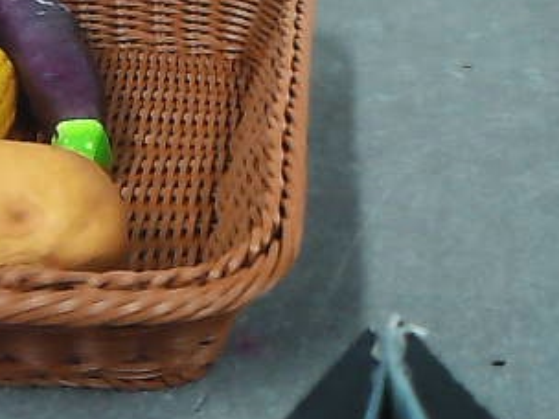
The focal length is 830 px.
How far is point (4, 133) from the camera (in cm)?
34.2
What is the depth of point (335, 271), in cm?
33.1
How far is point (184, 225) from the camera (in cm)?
33.2
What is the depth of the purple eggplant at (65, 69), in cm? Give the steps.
Real span ≈ 3.2 cm
Opposite edges: (24, 93), (90, 55)
Apparent span = sqrt((90 - 24)^2 + (93 - 55)^2) = 76 px
Depth = focal length * real span / apparent span = 830 * 3.2 / 76 = 34.9 cm
